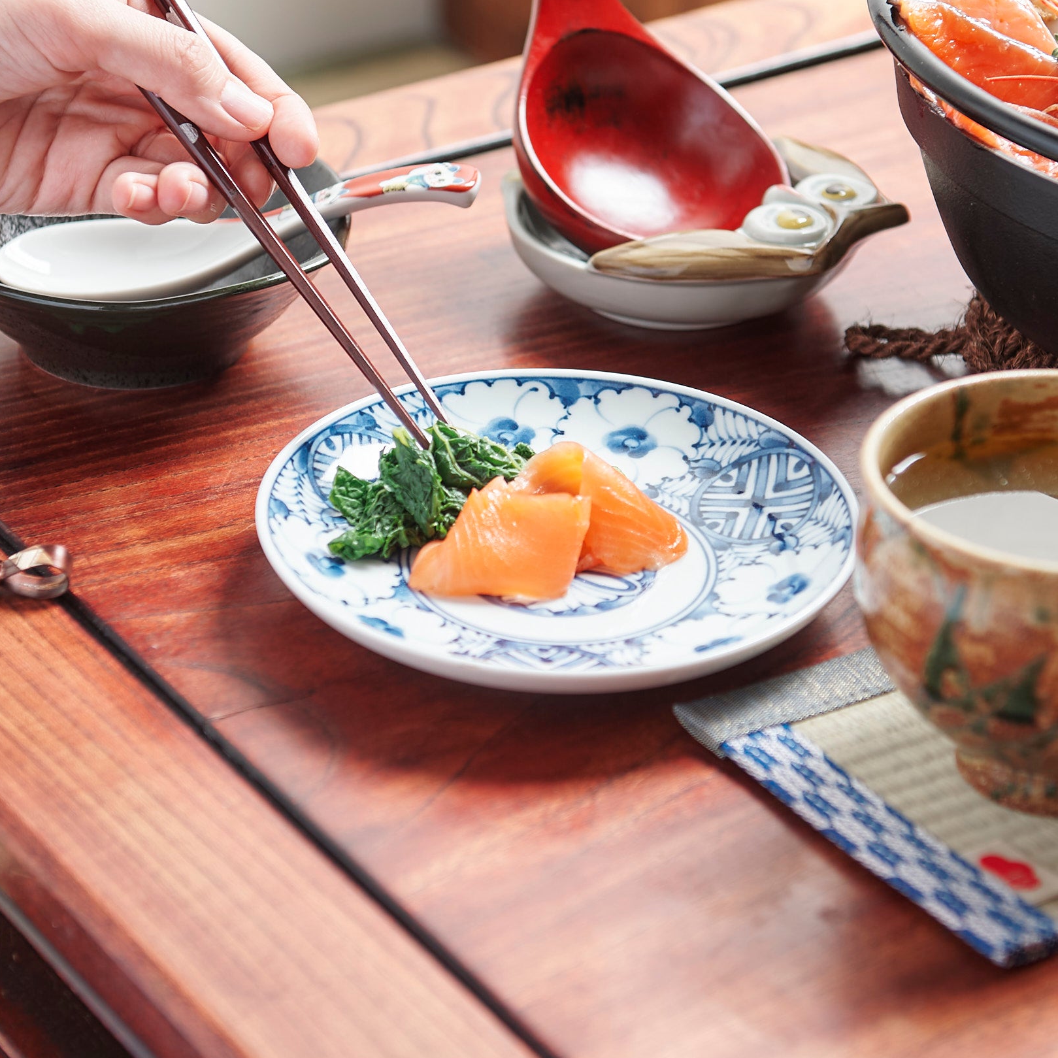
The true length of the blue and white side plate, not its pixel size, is 153 mm.
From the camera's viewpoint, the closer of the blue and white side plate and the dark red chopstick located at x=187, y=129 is the blue and white side plate.
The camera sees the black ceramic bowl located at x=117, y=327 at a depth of 629 mm.
